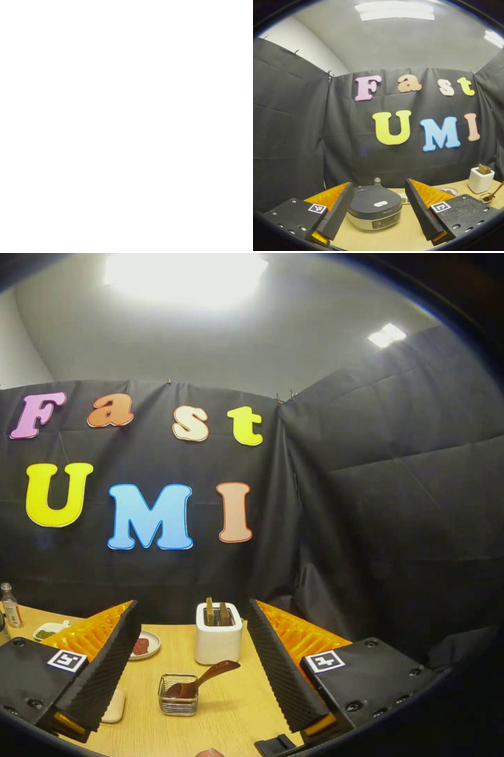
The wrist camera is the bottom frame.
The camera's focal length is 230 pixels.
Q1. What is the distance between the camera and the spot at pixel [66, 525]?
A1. approximately 70.6 centimeters

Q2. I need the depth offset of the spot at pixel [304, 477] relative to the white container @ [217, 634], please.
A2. approximately 68.0 centimeters

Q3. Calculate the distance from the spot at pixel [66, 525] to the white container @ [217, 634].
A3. approximately 78.5 centimeters

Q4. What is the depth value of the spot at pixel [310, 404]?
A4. approximately 113.6 centimeters

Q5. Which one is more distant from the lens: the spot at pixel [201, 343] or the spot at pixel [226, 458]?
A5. the spot at pixel [201, 343]

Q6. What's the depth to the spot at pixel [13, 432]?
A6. approximately 59.3 centimeters

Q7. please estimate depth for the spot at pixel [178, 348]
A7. approximately 186.8 centimeters

